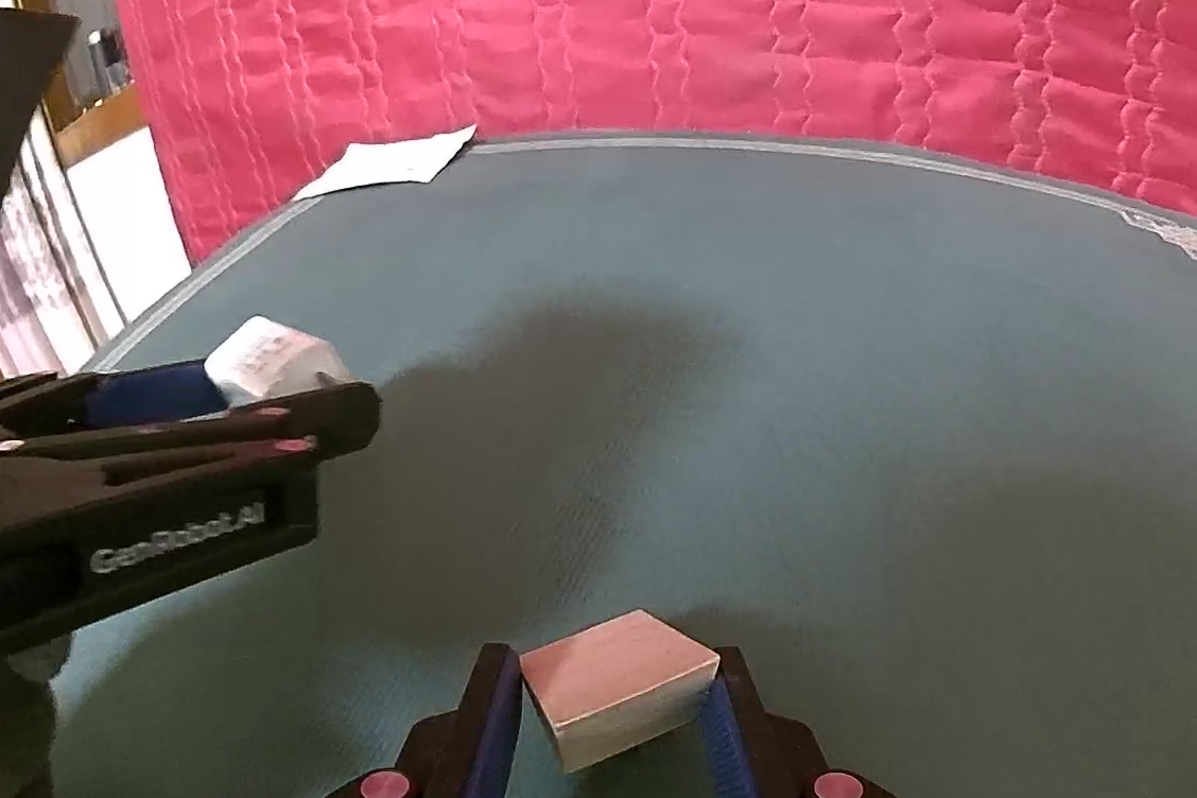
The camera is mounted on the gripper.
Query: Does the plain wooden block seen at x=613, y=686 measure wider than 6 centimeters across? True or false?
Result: false
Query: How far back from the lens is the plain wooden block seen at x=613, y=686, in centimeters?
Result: 10.5 centimeters
